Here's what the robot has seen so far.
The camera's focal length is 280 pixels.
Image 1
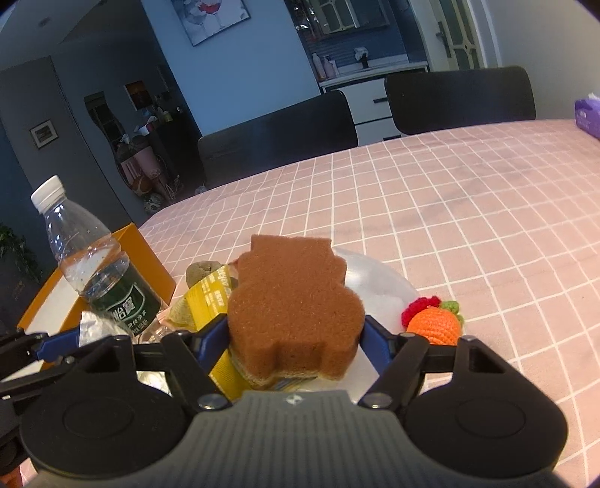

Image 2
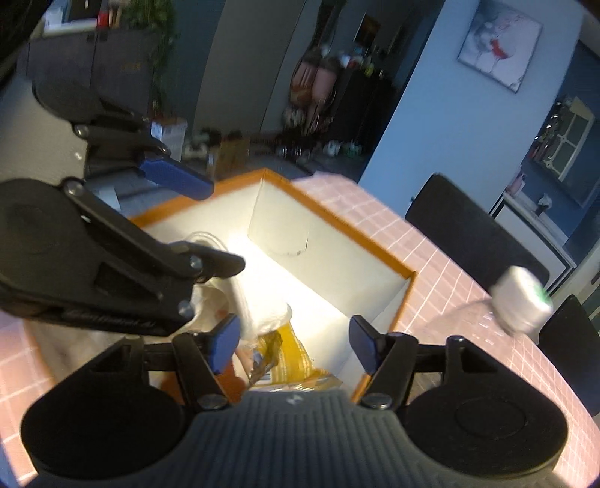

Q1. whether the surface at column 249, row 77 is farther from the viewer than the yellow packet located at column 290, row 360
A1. yes

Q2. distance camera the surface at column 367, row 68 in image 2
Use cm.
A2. 259.8 cm

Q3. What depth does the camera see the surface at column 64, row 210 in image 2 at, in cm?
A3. 7.4 cm

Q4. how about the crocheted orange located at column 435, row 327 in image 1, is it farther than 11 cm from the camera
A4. yes

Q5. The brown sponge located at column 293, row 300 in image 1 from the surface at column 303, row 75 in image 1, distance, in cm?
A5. 181.3 cm

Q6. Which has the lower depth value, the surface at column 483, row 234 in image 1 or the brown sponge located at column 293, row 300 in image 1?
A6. the brown sponge located at column 293, row 300 in image 1

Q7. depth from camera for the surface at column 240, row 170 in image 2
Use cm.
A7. 205.7 cm

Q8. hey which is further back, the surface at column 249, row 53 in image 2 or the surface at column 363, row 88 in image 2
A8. the surface at column 363, row 88 in image 2

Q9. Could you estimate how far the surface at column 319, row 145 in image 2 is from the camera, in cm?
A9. 284.8 cm

